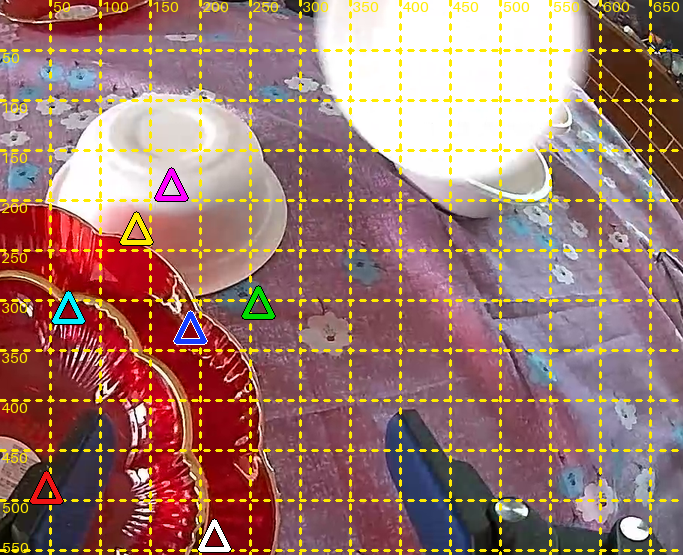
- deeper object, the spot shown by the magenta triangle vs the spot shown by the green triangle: the spot shown by the green triangle
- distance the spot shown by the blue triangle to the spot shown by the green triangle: 7 cm
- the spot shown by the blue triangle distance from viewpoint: 15 cm
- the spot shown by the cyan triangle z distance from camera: 15 cm
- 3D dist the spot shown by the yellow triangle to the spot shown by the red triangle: 14 cm
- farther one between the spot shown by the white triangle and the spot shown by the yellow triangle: the spot shown by the yellow triangle
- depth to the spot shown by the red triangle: 7 cm
